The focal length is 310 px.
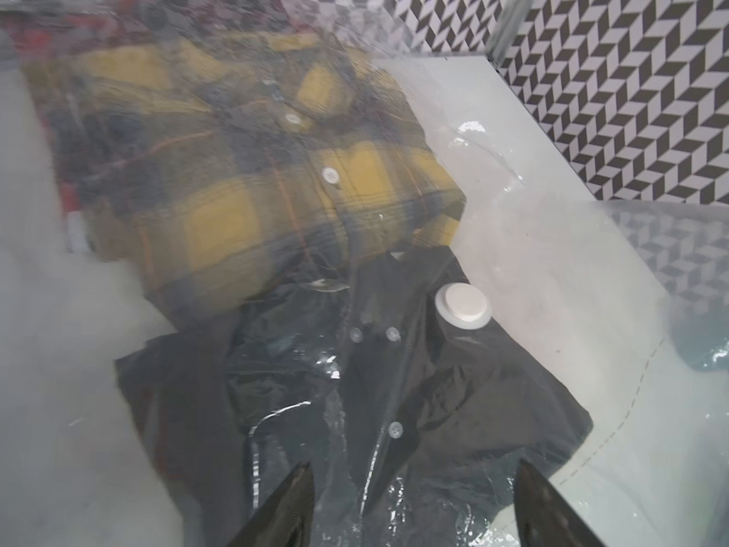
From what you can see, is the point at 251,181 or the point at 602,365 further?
the point at 602,365

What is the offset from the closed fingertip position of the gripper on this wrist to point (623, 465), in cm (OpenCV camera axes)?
(26.6, 13.6, 20.2)

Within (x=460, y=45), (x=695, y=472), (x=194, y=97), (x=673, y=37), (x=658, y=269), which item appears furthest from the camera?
(x=460, y=45)

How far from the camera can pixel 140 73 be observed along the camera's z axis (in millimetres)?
261

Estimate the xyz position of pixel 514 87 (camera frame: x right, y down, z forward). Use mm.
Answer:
(296, -341, 592)

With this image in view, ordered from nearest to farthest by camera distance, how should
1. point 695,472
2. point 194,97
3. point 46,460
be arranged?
1. point 46,460
2. point 194,97
3. point 695,472

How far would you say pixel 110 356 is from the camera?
227 mm

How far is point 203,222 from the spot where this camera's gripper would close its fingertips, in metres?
0.194

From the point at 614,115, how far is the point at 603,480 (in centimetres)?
51.2

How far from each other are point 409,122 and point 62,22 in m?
0.303

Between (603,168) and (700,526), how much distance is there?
493 millimetres

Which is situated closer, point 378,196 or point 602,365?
point 378,196

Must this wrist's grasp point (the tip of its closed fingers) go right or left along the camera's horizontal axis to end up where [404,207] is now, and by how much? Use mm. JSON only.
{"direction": "right", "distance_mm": 31}

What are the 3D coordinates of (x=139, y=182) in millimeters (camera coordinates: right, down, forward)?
(-158, -59, 232)

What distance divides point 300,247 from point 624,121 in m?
0.568

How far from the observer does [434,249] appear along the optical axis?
32.6cm

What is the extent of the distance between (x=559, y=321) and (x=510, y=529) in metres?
0.221

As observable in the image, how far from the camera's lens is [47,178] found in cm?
25.9

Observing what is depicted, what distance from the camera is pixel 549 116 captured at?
0.563 m

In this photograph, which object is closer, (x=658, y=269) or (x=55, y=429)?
(x=55, y=429)

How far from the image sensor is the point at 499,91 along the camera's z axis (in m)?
0.564

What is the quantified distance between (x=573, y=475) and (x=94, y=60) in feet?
1.750

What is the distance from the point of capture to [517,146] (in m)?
0.502

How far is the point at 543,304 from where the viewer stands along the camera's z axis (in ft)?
1.183

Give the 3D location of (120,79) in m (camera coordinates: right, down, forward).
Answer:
(-0.186, -0.139, 0.257)

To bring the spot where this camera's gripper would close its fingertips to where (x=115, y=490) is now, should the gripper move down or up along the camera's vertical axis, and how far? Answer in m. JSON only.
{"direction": "down", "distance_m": 0.073}

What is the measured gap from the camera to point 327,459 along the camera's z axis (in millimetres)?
213
